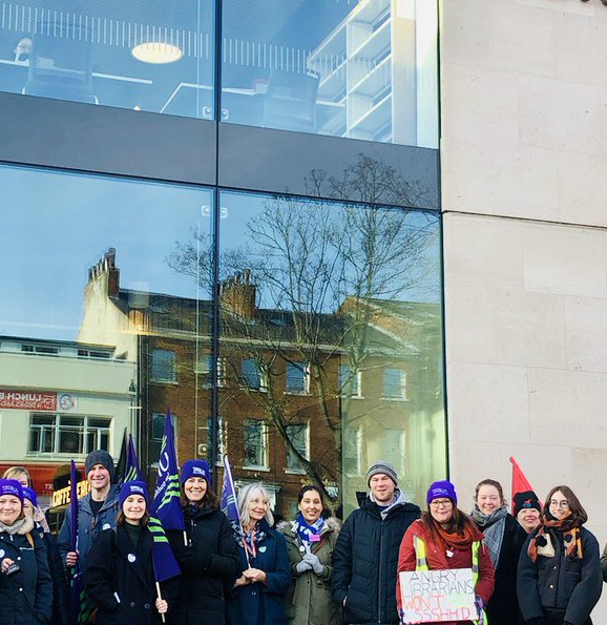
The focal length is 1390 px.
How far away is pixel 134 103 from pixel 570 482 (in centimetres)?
493

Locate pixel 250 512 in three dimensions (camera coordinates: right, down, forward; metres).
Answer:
(-0.37, 1.39, 9.73)

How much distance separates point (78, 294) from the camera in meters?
10.9

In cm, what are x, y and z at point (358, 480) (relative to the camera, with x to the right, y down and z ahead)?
(45, 138, 1150)

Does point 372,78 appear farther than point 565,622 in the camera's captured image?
Yes

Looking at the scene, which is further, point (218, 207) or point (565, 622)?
point (218, 207)

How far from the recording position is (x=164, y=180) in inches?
451

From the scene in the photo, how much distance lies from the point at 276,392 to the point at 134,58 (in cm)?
304

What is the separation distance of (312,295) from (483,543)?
2994 mm

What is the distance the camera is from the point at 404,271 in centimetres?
1207

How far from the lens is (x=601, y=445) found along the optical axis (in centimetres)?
1226

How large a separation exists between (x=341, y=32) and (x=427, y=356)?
118 inches

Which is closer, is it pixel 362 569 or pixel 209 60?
pixel 362 569

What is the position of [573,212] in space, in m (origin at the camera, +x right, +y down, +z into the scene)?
(2.43, -0.90, 12.62)

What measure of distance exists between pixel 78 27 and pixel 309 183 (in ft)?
7.71

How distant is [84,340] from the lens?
10.8m

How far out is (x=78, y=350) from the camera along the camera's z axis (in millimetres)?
10772

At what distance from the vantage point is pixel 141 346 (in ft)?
36.2

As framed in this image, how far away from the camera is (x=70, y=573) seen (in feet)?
30.4

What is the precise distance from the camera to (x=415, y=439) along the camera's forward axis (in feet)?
38.6

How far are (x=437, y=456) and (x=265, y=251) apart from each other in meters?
2.25
